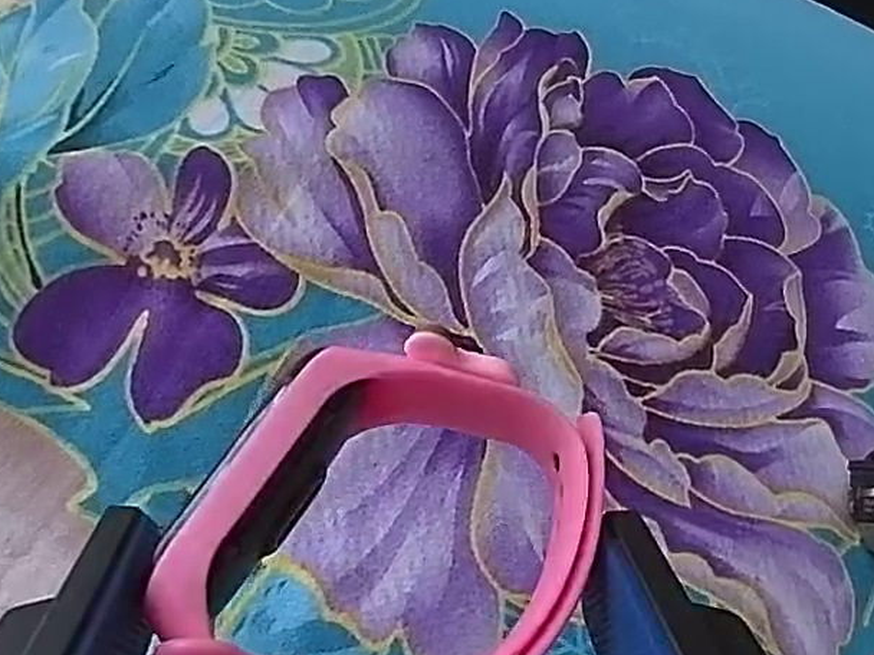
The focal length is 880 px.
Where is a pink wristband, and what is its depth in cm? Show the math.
Pixel: (437, 384)
Endpoints: (228, 458), (547, 648)
Size in pixels = sqrt((547 - 228)^2 + (648 - 458)^2) = 371 px
Actual size ≈ 4.8 cm
Distance = focal length * actual size / size in pixels = 880 * 4.8 / 371 = 11.4 cm
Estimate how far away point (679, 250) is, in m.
0.237
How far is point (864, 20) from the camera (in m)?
1.070
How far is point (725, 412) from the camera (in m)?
0.207
